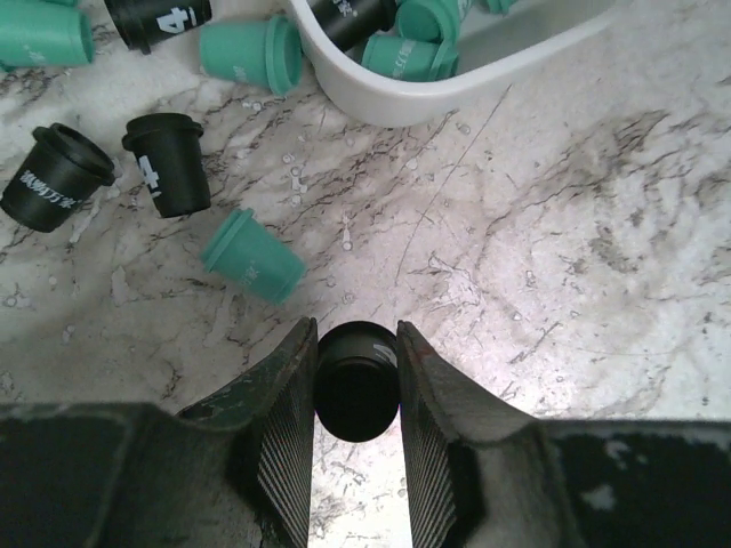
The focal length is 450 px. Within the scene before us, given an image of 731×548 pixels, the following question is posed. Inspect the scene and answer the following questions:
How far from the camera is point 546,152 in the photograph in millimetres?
250

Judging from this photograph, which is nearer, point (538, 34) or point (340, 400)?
point (340, 400)

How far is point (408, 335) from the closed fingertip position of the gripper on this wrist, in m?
0.03

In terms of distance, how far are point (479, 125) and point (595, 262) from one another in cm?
10.0

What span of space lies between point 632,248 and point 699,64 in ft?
0.40

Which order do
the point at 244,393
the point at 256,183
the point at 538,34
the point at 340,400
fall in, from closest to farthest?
the point at 244,393
the point at 340,400
the point at 256,183
the point at 538,34

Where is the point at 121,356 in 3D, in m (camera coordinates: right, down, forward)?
(-0.119, 0.039, 0.216)

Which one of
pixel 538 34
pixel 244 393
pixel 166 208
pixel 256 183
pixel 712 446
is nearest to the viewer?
pixel 712 446

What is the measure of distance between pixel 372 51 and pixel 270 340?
0.495 feet

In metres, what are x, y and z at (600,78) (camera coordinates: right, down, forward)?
(0.137, -0.115, 0.258)

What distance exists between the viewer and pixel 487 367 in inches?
9.28

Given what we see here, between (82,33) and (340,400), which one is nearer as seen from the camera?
(340,400)

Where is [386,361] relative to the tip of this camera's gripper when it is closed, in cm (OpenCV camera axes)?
(1.3, 0.7, -1.7)

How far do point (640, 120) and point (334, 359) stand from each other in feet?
0.79

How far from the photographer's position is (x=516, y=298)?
24.1cm

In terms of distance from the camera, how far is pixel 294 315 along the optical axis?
22.7 centimetres

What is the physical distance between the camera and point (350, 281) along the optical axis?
0.760 feet

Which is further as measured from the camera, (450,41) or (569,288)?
(569,288)

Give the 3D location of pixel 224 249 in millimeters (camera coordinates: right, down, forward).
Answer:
(-61, -11, 194)

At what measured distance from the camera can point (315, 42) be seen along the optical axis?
0.565 ft

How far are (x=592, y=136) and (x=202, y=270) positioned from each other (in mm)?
227

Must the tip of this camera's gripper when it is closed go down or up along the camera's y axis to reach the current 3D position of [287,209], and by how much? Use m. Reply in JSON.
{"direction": "up", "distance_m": 0.052}

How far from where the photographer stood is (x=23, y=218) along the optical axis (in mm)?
196

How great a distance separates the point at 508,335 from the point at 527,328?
11 mm

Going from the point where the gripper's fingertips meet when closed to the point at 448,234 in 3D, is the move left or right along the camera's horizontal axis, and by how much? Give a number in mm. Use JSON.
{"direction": "right", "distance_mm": 51}

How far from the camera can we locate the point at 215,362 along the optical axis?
221 millimetres

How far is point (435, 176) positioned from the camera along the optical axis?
24.2 cm
